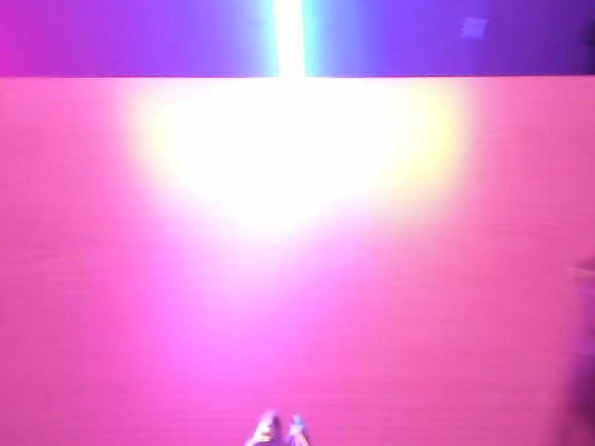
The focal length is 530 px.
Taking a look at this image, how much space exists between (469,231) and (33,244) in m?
0.31

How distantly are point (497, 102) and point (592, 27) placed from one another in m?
1.06

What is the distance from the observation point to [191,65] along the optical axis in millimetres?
1785

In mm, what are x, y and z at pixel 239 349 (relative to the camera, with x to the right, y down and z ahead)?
(-32, 70, 298)

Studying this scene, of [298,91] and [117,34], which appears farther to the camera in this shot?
[117,34]

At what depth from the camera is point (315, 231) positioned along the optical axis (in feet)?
1.29

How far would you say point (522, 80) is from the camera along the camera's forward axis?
0.66 m

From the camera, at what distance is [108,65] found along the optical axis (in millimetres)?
1789

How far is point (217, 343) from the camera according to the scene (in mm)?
302

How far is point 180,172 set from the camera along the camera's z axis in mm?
476

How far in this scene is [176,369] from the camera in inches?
11.31

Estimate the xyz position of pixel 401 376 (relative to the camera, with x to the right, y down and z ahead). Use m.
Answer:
(0.055, 0.081, 0.277)

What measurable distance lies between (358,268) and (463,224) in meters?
0.10

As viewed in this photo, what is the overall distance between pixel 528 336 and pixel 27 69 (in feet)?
6.21

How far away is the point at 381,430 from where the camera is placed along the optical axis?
252 mm

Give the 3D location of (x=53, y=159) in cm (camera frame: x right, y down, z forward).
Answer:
(-21.8, -5.7, 50.2)

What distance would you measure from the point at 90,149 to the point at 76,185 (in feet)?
0.23

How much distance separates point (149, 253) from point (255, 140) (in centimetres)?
19.2

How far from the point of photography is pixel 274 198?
0.43 m

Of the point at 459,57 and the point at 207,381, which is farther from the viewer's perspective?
the point at 459,57

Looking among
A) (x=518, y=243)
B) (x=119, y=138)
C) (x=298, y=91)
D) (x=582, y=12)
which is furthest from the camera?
(x=582, y=12)

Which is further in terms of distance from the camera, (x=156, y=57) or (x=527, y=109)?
(x=156, y=57)

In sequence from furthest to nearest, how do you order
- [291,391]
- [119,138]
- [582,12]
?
[582,12]
[119,138]
[291,391]
